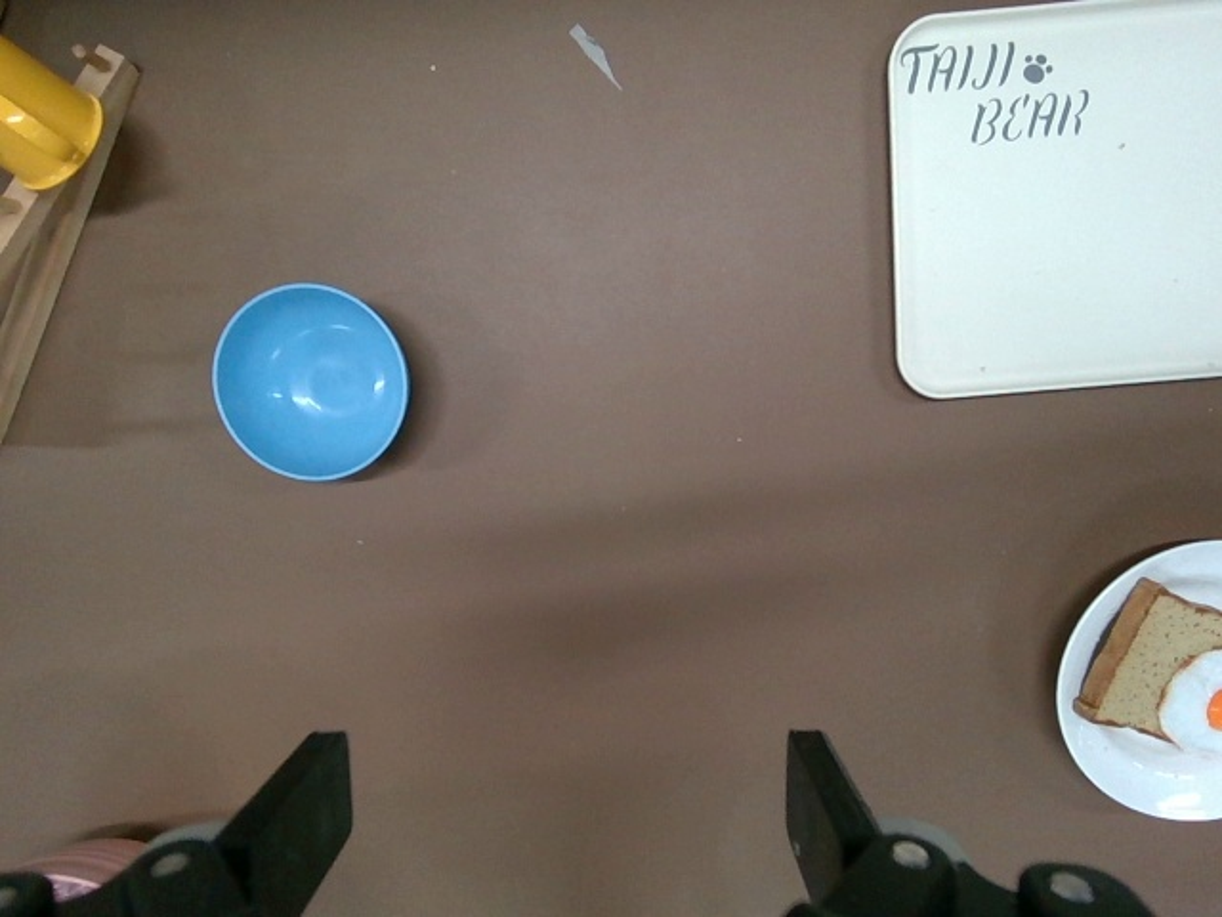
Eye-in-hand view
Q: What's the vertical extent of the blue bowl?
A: Roughly 4.4 centimeters
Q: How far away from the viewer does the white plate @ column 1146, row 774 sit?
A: Roughly 56.9 centimeters
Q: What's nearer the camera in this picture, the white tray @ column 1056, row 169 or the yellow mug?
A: The yellow mug
